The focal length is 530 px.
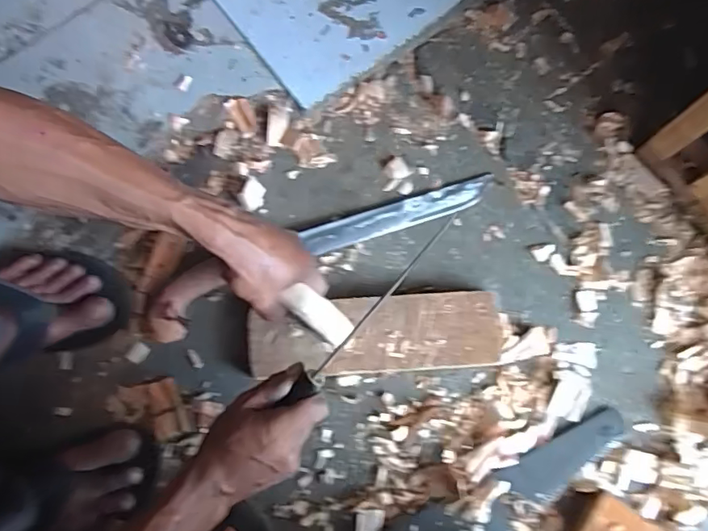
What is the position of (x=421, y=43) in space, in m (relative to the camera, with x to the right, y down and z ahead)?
(0.088, -0.288, 0.685)

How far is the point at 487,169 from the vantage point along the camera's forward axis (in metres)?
0.646

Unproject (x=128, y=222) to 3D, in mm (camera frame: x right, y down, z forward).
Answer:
(-184, -35, 430)

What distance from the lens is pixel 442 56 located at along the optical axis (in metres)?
0.683

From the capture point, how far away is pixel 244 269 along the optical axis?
1.495 ft

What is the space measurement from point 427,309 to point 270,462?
0.236m

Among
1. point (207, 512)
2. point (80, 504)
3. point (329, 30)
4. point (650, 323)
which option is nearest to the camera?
point (207, 512)

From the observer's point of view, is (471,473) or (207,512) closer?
(207,512)

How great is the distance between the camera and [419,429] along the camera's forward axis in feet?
1.899

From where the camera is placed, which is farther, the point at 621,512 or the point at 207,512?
the point at 621,512

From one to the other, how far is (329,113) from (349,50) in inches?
3.34

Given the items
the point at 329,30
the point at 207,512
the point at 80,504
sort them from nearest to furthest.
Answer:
the point at 207,512 → the point at 80,504 → the point at 329,30

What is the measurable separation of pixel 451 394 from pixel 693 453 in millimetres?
262

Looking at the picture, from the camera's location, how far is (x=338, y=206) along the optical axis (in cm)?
63.8

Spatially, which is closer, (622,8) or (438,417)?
(438,417)

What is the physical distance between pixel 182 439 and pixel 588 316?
47.4 cm

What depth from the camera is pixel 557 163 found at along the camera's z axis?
0.649m

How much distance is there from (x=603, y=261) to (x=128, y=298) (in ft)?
1.827

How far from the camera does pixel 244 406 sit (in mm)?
466

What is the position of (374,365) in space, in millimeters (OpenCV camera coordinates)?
(22, 107, 570)

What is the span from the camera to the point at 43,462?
1.740 feet

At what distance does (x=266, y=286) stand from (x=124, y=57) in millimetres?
398

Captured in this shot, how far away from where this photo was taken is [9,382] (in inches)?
23.19
